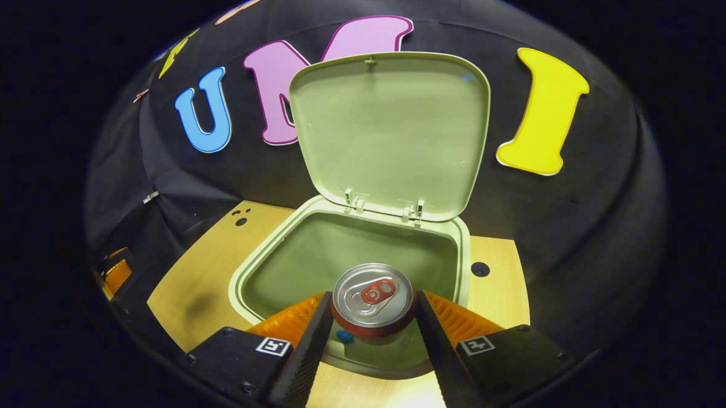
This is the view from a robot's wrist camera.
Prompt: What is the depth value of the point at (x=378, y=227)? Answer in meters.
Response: 0.255 m or so.

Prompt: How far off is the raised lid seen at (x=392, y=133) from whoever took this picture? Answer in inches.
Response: Its depth is about 6.9 in.

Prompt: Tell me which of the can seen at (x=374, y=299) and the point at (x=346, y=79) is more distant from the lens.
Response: The point at (x=346, y=79) is farther.

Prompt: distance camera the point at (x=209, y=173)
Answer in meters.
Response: The point at (x=209, y=173) sits about 0.608 m away.

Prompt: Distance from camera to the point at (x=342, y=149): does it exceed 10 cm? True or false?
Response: True.

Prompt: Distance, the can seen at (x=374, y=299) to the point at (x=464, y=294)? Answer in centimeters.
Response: My estimate is 7.5 cm.

